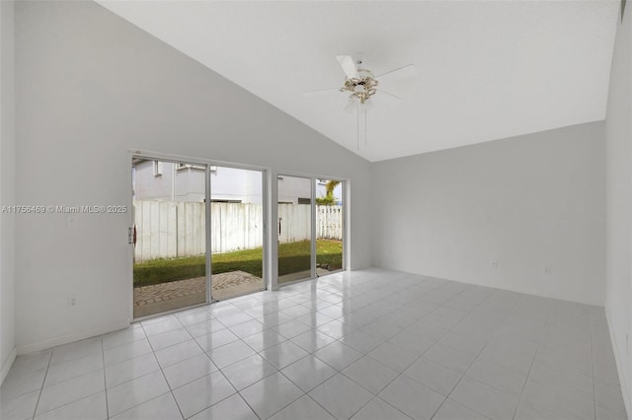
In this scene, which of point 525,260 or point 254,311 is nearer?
point 254,311

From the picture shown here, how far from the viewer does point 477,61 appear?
270 centimetres

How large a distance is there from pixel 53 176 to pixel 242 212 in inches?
89.1

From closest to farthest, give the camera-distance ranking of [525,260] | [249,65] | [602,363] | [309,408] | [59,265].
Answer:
[309,408] → [602,363] → [59,265] → [249,65] → [525,260]

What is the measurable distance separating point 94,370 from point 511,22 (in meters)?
4.71

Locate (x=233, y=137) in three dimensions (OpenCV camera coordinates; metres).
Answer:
(-1.27, -1.12, 3.90)

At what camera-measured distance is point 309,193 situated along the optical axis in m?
5.14

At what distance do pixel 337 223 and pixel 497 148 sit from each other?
129 inches

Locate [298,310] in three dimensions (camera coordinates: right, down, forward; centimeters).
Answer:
(-24, 139, 353)

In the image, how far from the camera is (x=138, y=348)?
8.44 feet

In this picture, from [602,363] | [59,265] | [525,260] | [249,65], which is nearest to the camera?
[602,363]

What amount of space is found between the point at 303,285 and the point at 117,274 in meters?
2.78

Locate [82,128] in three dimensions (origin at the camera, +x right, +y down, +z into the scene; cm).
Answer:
(-254, -89, 276)

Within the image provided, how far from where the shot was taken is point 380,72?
310 centimetres

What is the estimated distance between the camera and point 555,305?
365 centimetres

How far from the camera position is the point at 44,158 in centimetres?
258

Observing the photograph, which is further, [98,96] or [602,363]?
[98,96]

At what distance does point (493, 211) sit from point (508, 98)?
1983 millimetres

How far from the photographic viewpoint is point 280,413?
1.72 m

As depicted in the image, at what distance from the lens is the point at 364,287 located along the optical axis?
4.53 meters

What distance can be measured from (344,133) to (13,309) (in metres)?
4.88

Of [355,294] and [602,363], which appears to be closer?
[602,363]

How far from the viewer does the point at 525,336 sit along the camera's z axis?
2.75 m
